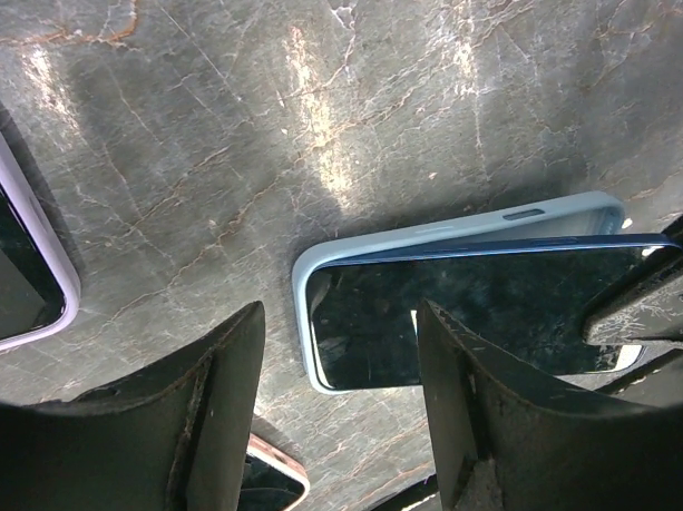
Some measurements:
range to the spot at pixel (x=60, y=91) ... 12 cm
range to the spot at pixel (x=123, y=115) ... 12 cm
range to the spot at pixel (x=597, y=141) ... 20 cm
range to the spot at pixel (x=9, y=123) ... 12 cm
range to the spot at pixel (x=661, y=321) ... 17 cm
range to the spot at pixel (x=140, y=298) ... 15 cm
